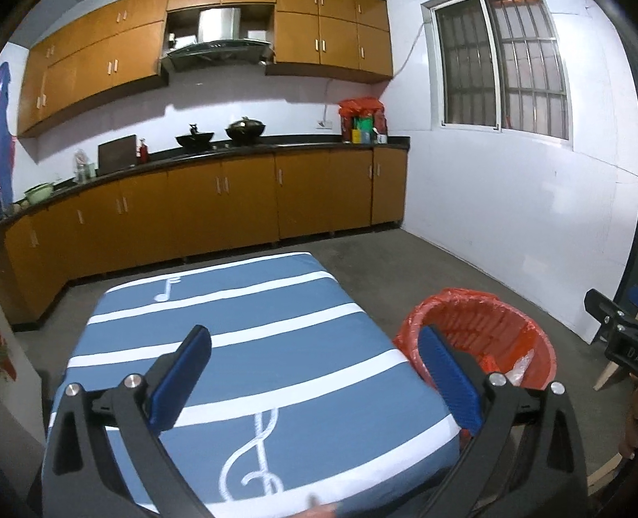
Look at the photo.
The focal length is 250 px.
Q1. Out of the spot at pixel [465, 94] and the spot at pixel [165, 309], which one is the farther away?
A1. spot at pixel [465, 94]

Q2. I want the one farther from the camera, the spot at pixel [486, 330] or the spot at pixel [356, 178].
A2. spot at pixel [356, 178]

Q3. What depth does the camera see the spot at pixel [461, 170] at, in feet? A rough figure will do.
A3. 5

